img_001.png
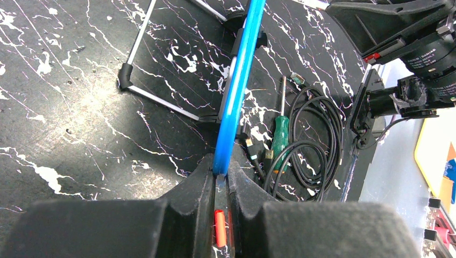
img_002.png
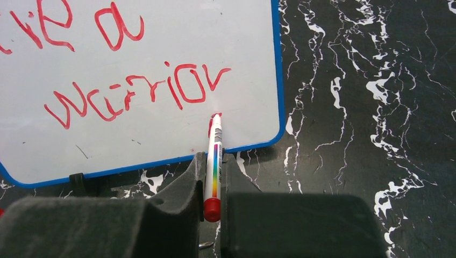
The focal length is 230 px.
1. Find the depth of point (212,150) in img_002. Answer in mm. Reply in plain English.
Point (212,150) in img_002 appears at a camera distance of 156 mm.
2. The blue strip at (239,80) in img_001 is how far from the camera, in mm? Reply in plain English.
The blue strip at (239,80) in img_001 lies at roughly 94 mm from the camera.
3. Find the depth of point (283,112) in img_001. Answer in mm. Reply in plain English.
In camera coordinates, point (283,112) in img_001 has a depth of 383 mm.
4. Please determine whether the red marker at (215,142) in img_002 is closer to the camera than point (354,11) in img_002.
yes
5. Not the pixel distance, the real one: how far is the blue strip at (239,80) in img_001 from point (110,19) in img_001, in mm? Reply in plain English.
A string stretched from the blue strip at (239,80) in img_001 to point (110,19) in img_001 would measure 221 mm.
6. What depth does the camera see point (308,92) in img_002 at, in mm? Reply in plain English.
From the look of it, point (308,92) in img_002 is 308 mm from the camera.
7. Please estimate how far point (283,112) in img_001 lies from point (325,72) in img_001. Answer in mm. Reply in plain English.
A string stretched from point (283,112) in img_001 to point (325,72) in img_001 would measure 163 mm.
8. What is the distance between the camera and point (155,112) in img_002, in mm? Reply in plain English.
The camera sees point (155,112) in img_002 at a depth of 227 mm.
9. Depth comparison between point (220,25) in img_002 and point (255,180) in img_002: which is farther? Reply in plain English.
Checking point (220,25) in img_002 against point (255,180) in img_002, the farther from the camera turns out to be point (255,180) in img_002.
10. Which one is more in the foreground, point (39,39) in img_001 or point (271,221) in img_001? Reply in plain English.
For point (39,39) in img_001 versus point (271,221) in img_001, closer to the camera is point (271,221) in img_001.
